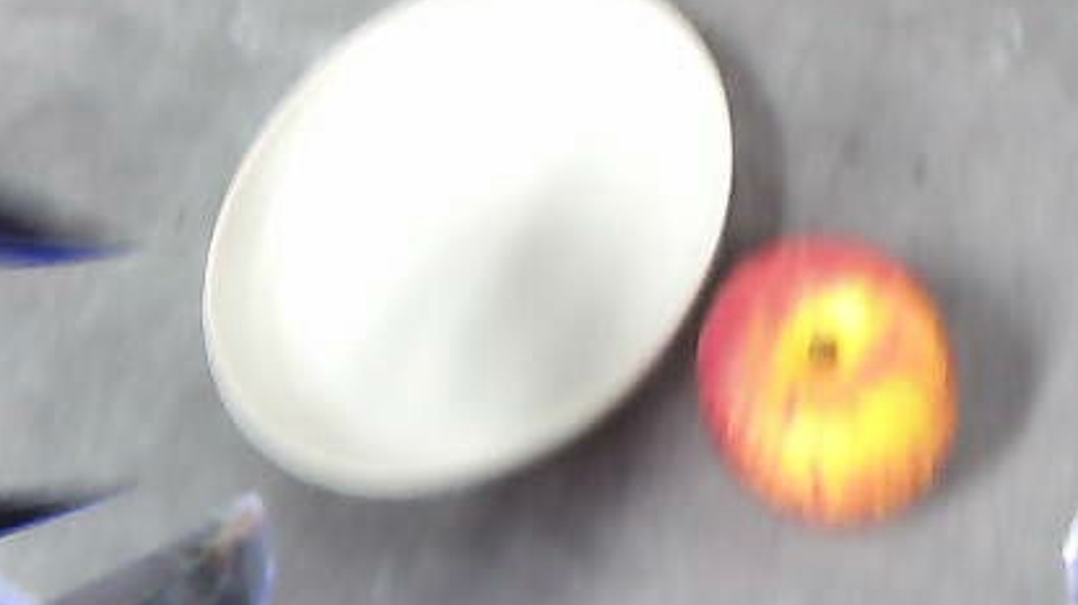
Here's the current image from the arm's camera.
Query: Would the apple survive a crop that discards the left half of the image?
Result: yes
Query: With columns numbered from the right edge, is the column shift that would bring the apple to the centre positive or negative?
Result: positive
